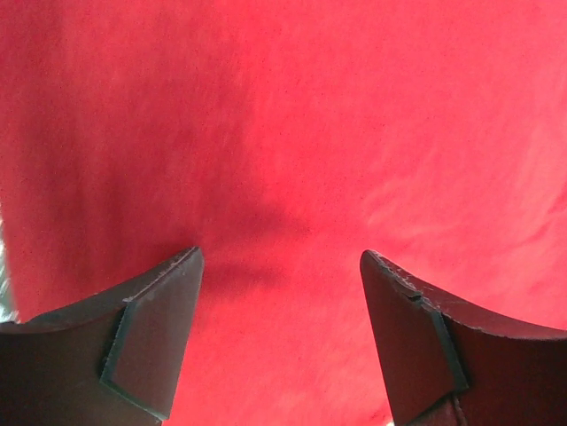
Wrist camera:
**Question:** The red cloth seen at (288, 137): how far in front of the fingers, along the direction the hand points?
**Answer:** The red cloth seen at (288, 137): 5.5 cm.

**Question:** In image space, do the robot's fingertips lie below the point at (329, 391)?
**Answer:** No.

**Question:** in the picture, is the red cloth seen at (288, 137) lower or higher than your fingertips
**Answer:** In the picture, the red cloth seen at (288, 137) appears higher than the fingertips.

